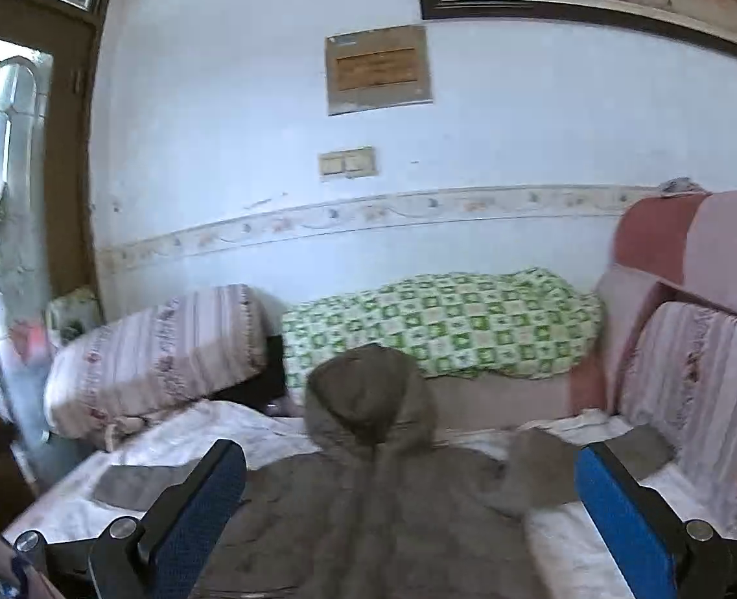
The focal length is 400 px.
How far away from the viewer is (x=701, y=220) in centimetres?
60.5

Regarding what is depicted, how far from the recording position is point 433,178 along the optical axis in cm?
114.0

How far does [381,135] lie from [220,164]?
1.809 ft

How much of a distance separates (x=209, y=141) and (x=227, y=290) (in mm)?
540

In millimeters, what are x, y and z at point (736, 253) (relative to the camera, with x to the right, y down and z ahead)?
(636, -97, 473)

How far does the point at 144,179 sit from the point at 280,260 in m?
0.67

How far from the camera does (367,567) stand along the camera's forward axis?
1.582ft

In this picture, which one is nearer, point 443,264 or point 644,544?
point 644,544

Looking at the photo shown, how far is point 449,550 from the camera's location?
491mm

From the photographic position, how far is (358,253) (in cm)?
121.2

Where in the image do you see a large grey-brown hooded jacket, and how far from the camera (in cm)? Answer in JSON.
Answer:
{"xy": [378, 561], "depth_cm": 49.2}

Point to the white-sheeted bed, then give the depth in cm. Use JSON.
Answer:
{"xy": [586, 554], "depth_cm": 43.9}

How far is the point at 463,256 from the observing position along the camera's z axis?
115.8 centimetres

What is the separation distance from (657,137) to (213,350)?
151.3cm

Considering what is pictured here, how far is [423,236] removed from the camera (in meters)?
1.17

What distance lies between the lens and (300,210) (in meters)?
1.22

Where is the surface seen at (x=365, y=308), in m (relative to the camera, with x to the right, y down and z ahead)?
(-0.006, 0.021, 0.967)

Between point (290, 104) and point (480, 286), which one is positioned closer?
point (480, 286)

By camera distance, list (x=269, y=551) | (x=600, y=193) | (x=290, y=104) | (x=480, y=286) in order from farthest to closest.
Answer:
(x=290, y=104) → (x=600, y=193) → (x=480, y=286) → (x=269, y=551)
